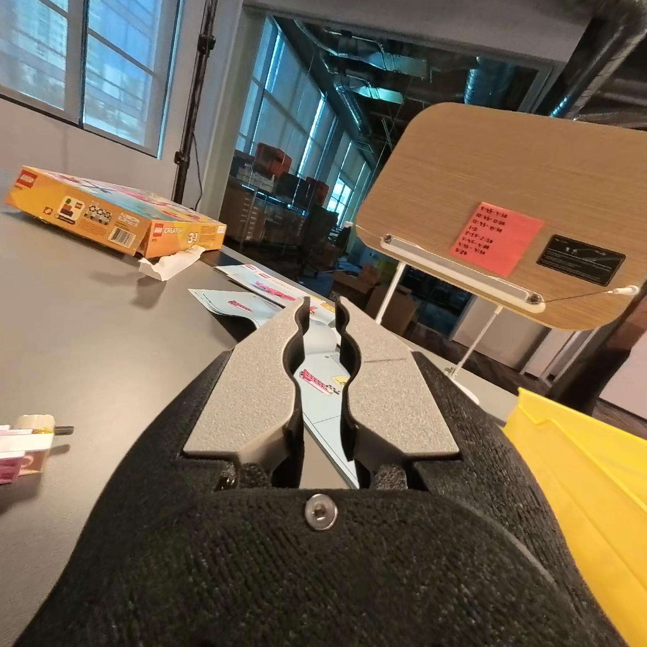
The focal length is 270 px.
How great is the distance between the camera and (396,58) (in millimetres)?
3014

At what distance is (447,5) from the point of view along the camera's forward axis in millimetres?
2109

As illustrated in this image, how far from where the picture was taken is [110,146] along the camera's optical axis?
255.1cm

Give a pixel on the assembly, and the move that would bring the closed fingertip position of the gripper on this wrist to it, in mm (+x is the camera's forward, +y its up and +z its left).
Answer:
[21, 444], offset (-28, -69, 139)

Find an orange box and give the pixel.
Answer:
[115, 217]

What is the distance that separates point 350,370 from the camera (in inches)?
4.12

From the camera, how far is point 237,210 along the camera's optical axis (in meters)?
3.670

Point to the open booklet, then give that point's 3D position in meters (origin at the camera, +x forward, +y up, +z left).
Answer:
[325, 385], at (0.294, -0.067, -0.002)

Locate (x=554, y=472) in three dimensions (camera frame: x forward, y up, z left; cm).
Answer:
(15.6, -8.6, -13.3)

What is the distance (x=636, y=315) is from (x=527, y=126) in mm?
2680

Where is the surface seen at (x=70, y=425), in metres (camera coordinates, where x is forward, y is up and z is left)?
(0.159, -0.059, 0.148)

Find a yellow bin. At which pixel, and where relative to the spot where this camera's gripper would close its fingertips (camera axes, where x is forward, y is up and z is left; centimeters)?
(577, 490), offset (-1.2, -10.1, -13.3)

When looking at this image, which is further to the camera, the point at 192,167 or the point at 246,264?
the point at 192,167

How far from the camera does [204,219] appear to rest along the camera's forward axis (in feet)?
1.837

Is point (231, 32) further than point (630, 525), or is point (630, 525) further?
point (231, 32)

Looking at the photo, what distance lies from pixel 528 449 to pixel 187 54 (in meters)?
4.106

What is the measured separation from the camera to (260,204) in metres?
3.889

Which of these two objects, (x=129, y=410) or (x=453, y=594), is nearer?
(x=453, y=594)

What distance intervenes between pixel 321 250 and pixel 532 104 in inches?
106.54

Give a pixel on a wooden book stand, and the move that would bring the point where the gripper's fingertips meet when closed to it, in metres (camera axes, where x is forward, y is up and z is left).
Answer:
(490, 217), offset (0.199, 0.124, -0.217)

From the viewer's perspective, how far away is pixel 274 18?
11.110ft

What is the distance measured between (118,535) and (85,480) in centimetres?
12.5
